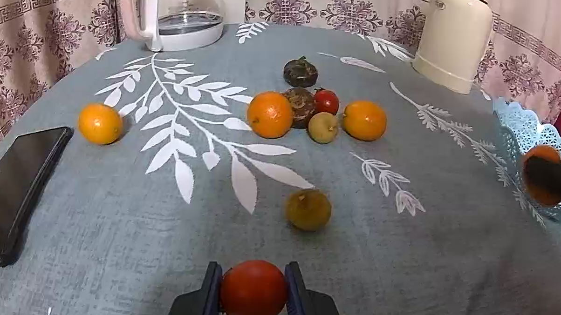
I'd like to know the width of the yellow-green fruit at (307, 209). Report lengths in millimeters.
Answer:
29 mm.
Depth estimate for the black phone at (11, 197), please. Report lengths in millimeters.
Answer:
169 mm.
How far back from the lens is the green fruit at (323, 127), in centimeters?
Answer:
23.1 cm.
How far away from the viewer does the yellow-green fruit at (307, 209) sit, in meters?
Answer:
0.166 m.
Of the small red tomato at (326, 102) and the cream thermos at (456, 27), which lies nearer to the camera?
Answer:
The small red tomato.
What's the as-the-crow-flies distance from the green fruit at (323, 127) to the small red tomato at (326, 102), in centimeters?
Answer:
4.4 cm.
